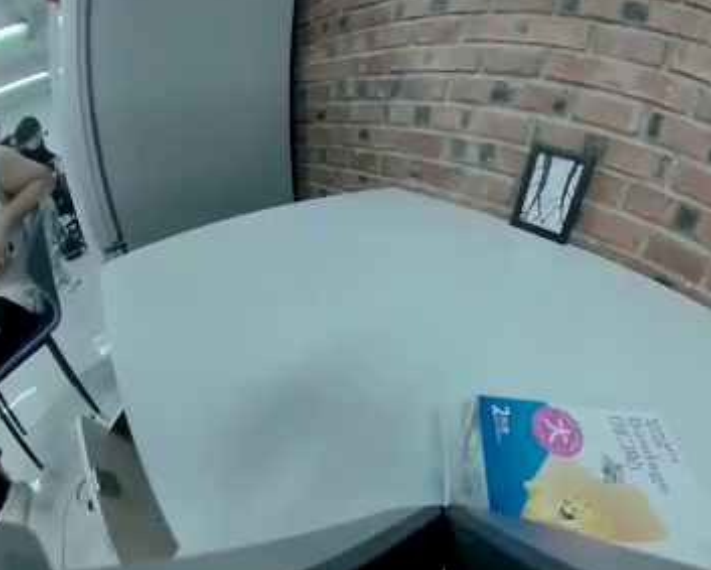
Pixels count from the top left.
Who is nearer to the camera, the spot at pixel (x=699, y=214) or the bandage packet @ (x=591, y=462)? the bandage packet @ (x=591, y=462)
Depth estimate for the spot at pixel (x=361, y=325), please. around 26.8cm
What's the camera's distance to the spot at pixel (x=558, y=421)? around 15.0cm
At what distance from the camera does the spot at pixel (x=244, y=371) appear? around 22.6cm
From where this photo was taken, how far away is the spot at pixel (x=307, y=512)? around 12.9cm
nearer the camera? the spot at pixel (x=252, y=299) or the spot at pixel (x=367, y=81) the spot at pixel (x=252, y=299)
Give an estimate of the distance between the bandage packet @ (x=591, y=462) and the spot at pixel (x=367, y=81). around 86.9cm
Distance, the spot at pixel (x=699, y=214) to the spot at pixel (x=558, y=421)? around 45.2cm
